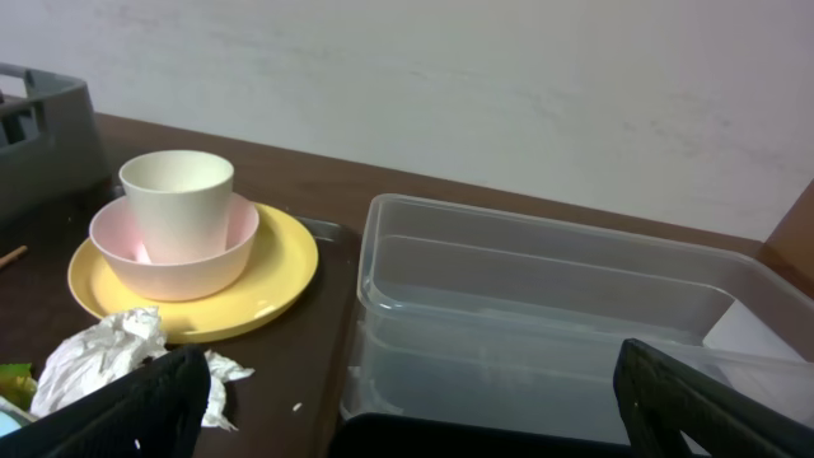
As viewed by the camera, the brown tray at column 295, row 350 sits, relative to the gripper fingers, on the left.
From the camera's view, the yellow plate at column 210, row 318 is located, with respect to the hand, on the left.
